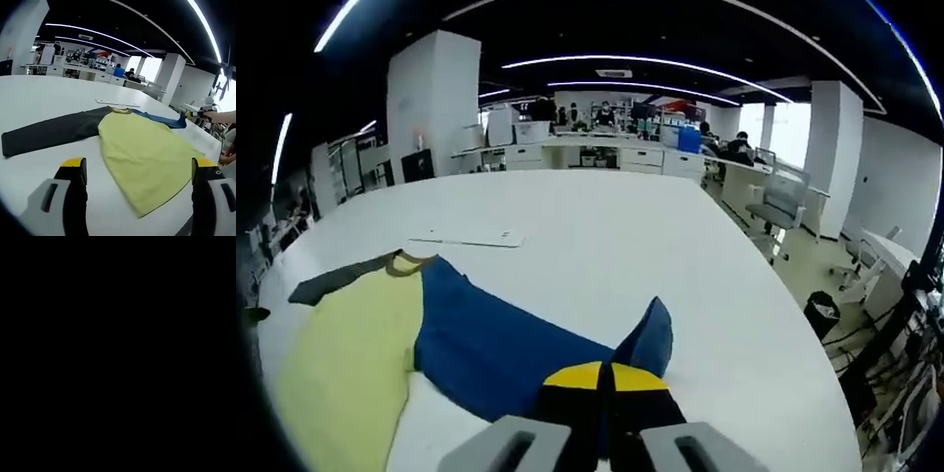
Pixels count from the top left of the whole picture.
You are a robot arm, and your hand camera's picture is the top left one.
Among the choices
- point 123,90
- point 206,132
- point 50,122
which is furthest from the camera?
point 123,90

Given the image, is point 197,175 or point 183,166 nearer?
point 197,175

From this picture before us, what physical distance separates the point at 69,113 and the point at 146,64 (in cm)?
627.6

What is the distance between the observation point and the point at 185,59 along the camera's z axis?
3482mm

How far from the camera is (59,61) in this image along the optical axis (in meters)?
1.70

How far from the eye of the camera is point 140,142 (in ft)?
1.02

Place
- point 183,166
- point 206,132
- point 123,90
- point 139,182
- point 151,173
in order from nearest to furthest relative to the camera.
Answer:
point 139,182, point 151,173, point 183,166, point 206,132, point 123,90

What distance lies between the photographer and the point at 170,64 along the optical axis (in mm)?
3652

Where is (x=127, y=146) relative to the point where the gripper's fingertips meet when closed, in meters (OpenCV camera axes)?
(0.005, 0.032, 0.155)

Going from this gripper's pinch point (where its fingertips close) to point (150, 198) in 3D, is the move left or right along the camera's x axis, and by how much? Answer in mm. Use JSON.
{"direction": "right", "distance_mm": 30}

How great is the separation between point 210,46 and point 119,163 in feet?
12.59

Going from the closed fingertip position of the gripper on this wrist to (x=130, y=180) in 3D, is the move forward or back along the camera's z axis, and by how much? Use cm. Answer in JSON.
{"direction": "forward", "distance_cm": 6.0}

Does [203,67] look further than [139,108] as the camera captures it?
Yes

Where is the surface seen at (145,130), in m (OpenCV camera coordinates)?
(0.107, 0.049, 0.389)

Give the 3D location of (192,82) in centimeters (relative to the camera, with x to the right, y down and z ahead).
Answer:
(350.2, -173.1, 377.6)

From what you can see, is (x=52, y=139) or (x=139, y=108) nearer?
(x=52, y=139)

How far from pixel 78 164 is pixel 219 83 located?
7.152 feet

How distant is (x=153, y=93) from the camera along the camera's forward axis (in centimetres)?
287.0

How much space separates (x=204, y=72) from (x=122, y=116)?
205.66 inches

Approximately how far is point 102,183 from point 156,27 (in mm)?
3635

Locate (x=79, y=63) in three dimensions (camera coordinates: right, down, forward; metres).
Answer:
(-2.233, -2.890, 4.802)

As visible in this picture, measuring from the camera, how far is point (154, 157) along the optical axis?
10.19 inches

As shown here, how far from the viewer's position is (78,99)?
0.49m

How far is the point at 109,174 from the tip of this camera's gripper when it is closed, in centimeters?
10.3

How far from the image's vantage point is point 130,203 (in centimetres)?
13.6

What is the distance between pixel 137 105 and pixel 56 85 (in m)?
0.59

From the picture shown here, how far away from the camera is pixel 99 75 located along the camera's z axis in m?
2.25
